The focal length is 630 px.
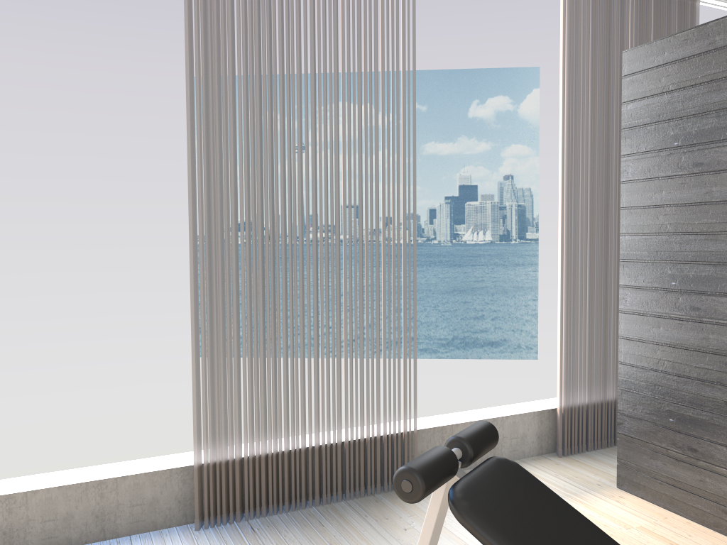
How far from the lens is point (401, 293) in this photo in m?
32.4

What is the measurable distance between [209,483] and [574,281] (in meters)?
2.22

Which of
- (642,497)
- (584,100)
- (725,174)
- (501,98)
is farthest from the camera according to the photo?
(501,98)

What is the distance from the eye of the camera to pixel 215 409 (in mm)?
2719

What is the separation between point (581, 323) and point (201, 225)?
2.21m

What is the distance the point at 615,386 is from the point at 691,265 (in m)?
1.25

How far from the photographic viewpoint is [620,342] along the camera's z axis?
309cm

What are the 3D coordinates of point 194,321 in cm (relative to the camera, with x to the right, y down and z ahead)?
(-71, 21, 267)

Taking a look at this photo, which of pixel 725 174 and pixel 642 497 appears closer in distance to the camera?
pixel 725 174

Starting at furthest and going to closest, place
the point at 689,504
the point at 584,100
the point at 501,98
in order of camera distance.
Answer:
the point at 501,98 → the point at 584,100 → the point at 689,504

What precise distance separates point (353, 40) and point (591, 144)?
5.05 feet

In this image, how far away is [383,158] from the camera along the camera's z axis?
302 centimetres

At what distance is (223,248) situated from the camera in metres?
2.74

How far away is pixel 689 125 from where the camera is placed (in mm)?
2721

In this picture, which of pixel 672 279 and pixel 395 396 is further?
pixel 395 396

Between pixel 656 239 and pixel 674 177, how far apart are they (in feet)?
0.95

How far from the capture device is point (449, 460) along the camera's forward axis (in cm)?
146

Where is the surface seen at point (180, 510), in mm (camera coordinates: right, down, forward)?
(-799, 1041, 2752)

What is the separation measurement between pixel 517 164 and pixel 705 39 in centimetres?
2999

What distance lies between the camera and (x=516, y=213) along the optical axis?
104ft

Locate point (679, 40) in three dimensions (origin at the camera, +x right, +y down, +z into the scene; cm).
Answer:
(138, -101, 275)

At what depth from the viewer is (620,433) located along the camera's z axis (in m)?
3.11

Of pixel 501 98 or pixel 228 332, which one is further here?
pixel 501 98
